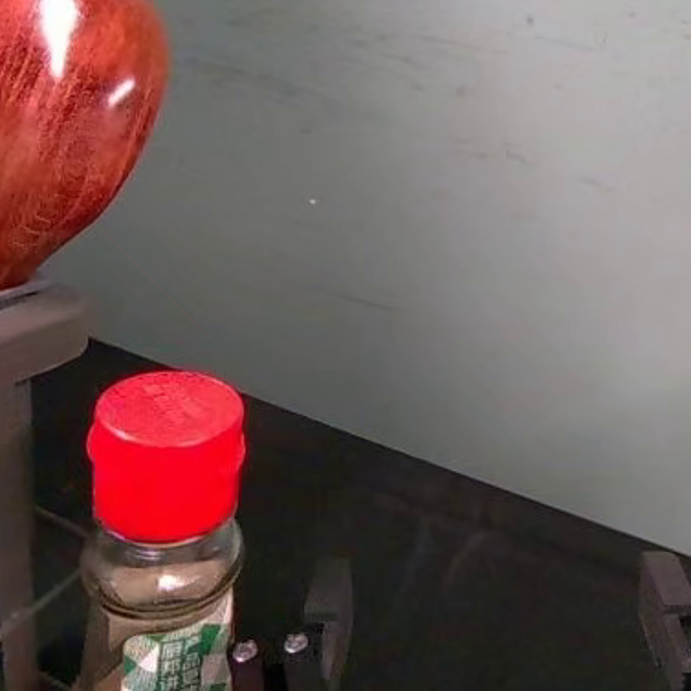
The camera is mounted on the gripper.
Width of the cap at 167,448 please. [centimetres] 2.9 cm
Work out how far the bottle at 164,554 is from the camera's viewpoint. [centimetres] 14.6 cm
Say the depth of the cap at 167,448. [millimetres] 135 mm
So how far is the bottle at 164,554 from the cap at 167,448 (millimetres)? 27 mm
